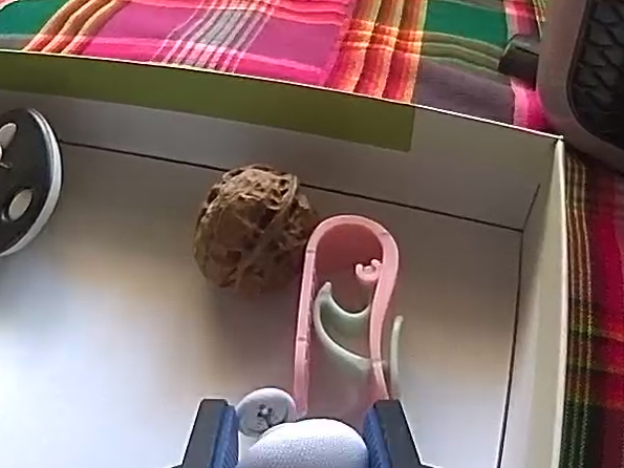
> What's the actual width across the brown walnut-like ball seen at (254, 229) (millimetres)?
25
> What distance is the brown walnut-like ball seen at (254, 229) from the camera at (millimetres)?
144
